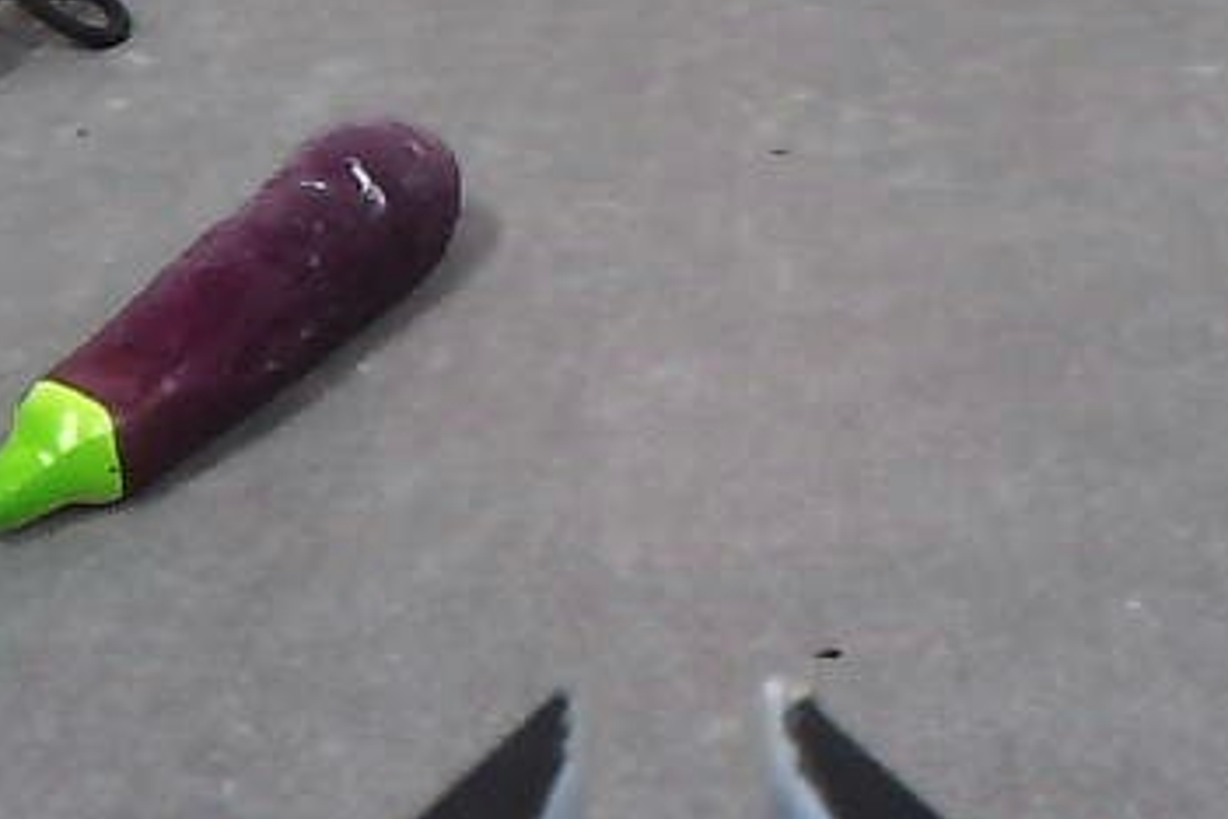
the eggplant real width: 37 millimeters
